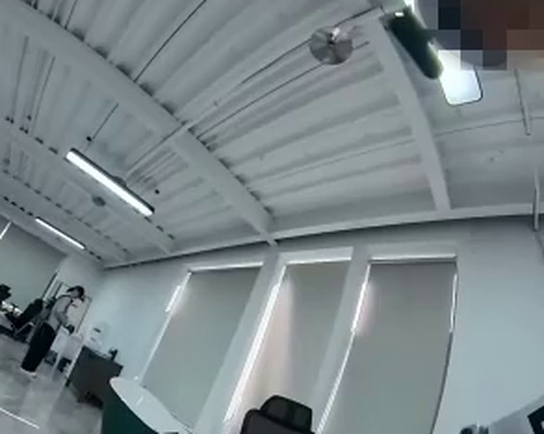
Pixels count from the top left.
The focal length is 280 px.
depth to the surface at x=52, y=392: 7.8 ft
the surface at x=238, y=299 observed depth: 10.8 ft
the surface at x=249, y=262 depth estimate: 11.6 ft
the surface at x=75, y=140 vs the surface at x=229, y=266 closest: the surface at x=75, y=140
